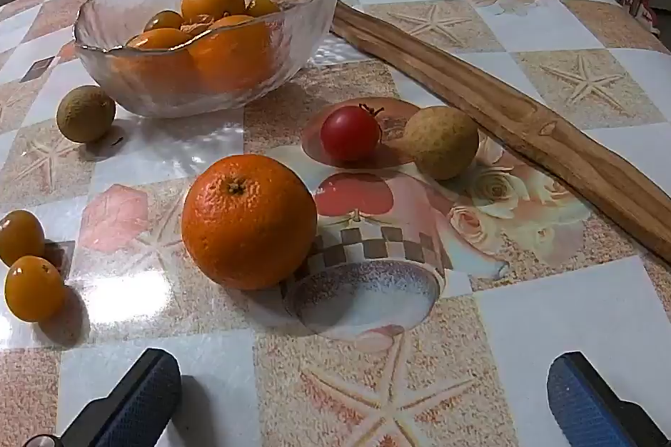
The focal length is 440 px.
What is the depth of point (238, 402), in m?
0.107
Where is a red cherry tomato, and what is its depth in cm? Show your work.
Pixel: (351, 133)
Edge pixels: (320, 135), (380, 132)
Size in pixels = sqrt((380 - 320)^2 + (135 - 132)^2) = 60 px
Physical size: about 2.1 cm
Distance = focal length * physical size / size in pixels = 440 * 2.1 / 60 = 15.4 cm
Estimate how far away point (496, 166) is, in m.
0.157
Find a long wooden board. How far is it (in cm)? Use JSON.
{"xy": [609, 182], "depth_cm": 13.9}
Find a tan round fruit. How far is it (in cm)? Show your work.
Pixel: (438, 137)
Edge pixels: (406, 124), (473, 158)
Size in pixels = sqrt((473 - 406)^2 + (158 - 124)^2) = 75 px
Physical size: about 2.5 cm
Distance = focal length * physical size / size in pixels = 440 * 2.5 / 75 = 14.7 cm
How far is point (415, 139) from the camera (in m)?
0.142
